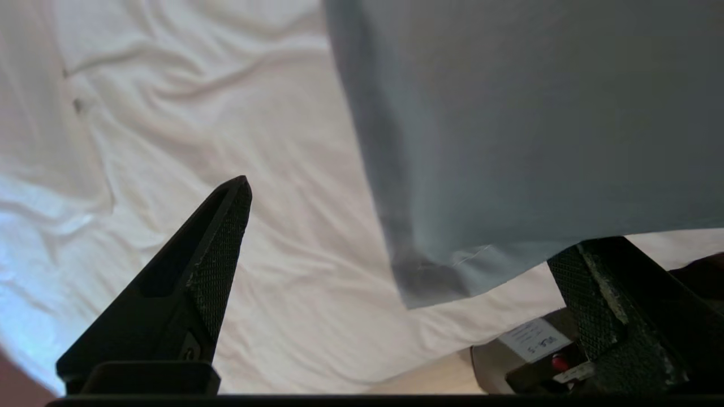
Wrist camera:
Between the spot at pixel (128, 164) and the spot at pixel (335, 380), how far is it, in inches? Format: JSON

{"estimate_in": 13.6}

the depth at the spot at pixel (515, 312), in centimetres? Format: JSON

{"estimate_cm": 30.1}

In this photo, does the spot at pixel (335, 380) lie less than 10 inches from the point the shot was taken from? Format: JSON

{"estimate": false}

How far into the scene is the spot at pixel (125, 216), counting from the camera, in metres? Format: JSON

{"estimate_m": 0.447}

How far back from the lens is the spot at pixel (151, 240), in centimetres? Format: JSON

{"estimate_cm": 45.1}

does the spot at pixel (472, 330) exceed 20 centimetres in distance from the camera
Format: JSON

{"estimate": true}

